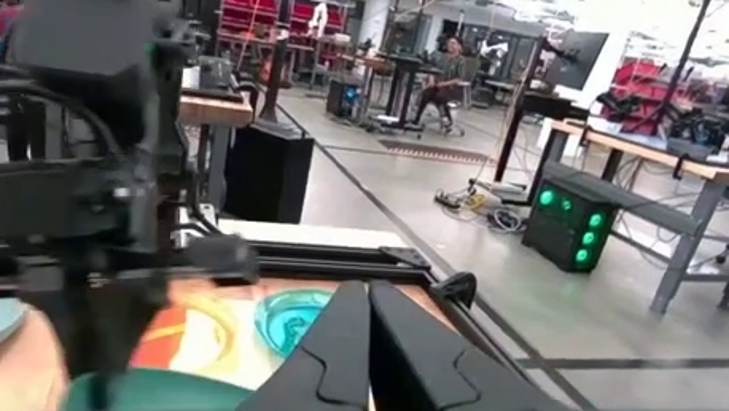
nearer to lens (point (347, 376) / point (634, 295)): point (347, 376)
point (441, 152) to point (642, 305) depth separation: 2.30 meters
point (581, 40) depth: 3.63 meters
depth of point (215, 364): 0.45 meters
